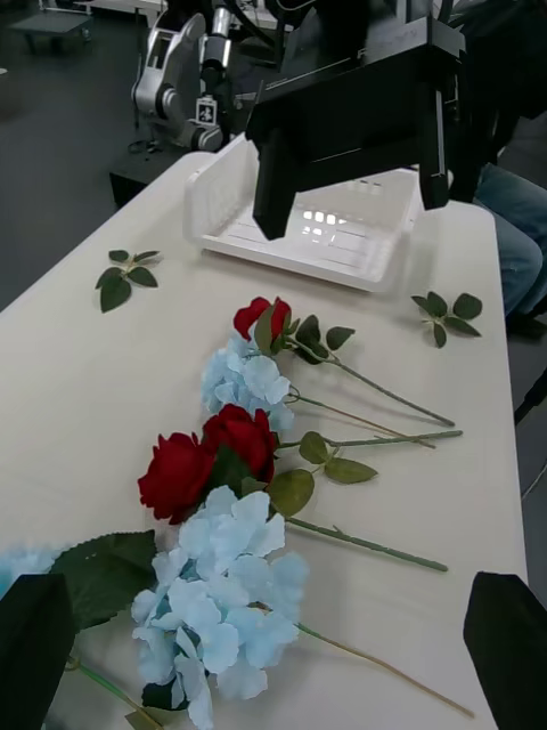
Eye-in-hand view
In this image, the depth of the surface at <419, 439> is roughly 540 mm.
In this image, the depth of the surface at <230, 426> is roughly 448 mm.
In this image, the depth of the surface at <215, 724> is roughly 343 mm.
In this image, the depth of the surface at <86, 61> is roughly 4435 mm.
